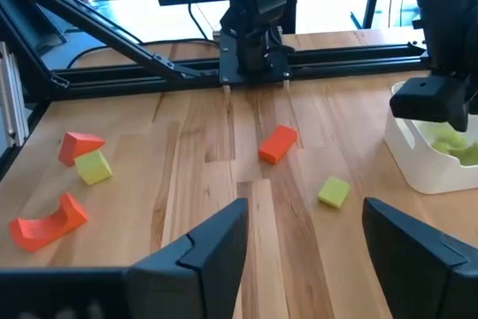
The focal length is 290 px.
**Question:** If this image were a map with north pointing down, which of the yellow-green block at pixel (334, 191) or the red block at pixel (278, 143) would lie further north?
**Answer:** The yellow-green block

**Question:** If a loop walks image rows from top to bottom, which of the red block at pixel (278, 143) or the yellow-green block at pixel (334, 191) does it hit last?
**Answer:** The yellow-green block

